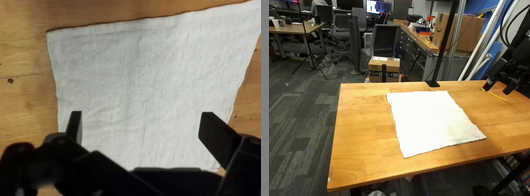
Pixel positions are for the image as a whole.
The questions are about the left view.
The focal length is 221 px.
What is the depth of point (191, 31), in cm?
37.6
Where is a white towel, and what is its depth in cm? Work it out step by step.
Location: (147, 81)
Endpoints: (57, 112), (241, 84)
Size in the image = √((241 − 57)² + (112 − 84)²) = 186 px
Actual size ≈ 37.1 cm
Distance from the camera = focal length × actual size ÷ size in the image = 221 × 37.1 ÷ 186 = 44.1 cm
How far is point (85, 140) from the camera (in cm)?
44.4
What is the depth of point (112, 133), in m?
0.449
